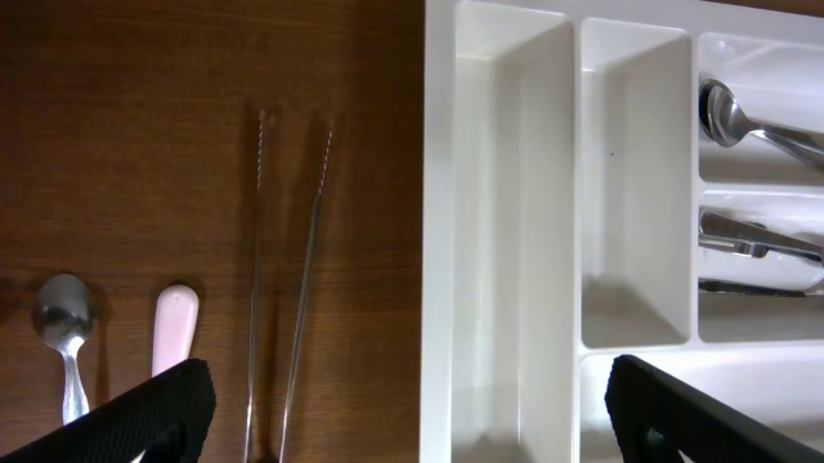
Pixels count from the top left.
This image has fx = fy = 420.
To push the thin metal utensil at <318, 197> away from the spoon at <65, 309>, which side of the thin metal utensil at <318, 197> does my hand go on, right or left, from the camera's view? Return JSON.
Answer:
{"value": "left"}
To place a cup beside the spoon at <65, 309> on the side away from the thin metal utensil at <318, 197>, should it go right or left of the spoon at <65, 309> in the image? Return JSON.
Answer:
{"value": "left"}
